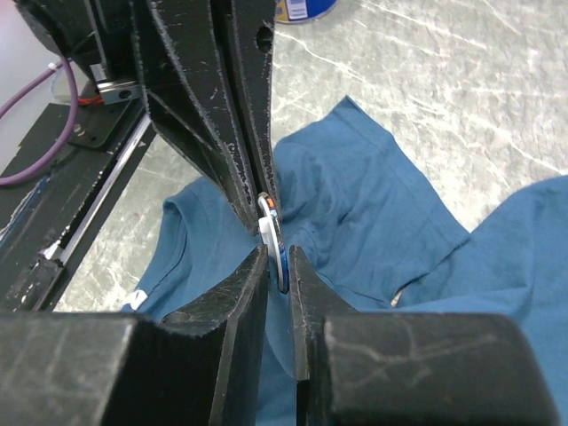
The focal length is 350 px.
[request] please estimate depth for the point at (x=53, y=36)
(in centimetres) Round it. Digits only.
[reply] 31
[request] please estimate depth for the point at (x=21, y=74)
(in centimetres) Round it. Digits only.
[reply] 46
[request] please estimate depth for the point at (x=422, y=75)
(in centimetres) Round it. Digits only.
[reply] 36
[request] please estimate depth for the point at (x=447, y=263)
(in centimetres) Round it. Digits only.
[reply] 27
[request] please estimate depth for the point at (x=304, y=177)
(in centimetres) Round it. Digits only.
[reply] 31
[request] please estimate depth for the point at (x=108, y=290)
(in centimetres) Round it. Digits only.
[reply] 31
